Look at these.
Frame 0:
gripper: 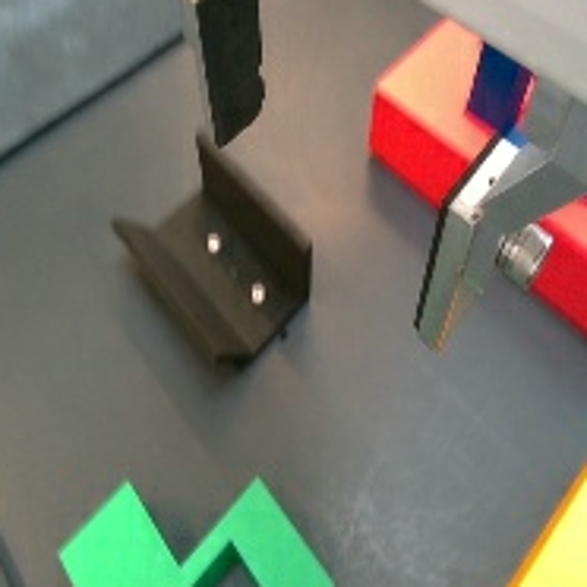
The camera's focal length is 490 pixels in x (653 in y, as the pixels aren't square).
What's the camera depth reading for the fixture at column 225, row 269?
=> Approx. 0.373 m
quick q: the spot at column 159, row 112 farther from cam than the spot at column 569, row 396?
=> Yes
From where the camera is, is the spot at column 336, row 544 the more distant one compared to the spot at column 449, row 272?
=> Yes
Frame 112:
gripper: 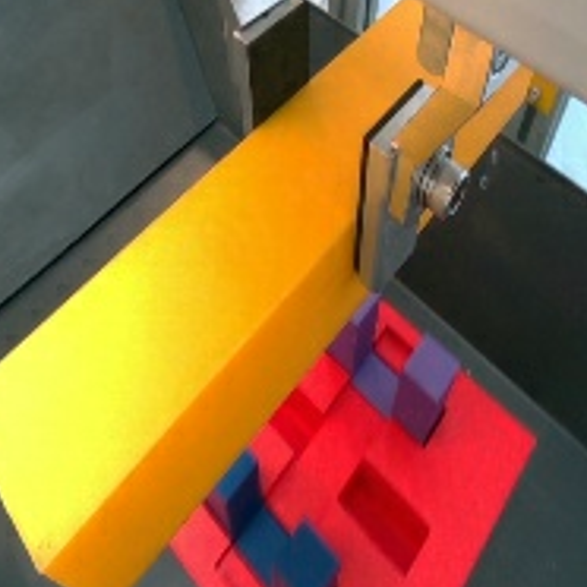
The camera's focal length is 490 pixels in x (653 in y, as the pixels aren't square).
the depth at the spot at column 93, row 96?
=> Approx. 0.545 m
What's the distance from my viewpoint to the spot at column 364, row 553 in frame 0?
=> Approx. 0.286 m
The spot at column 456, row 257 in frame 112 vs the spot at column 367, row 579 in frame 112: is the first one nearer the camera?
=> No
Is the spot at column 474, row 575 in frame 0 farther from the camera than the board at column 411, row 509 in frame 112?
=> No
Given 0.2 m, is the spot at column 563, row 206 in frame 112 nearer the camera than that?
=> No
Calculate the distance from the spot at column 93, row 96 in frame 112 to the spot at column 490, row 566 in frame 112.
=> Approx. 0.524 m
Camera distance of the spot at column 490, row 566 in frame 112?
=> Approx. 0.386 m
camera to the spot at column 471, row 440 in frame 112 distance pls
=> Approx. 0.376 m
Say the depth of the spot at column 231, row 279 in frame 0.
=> Approx. 0.369 m
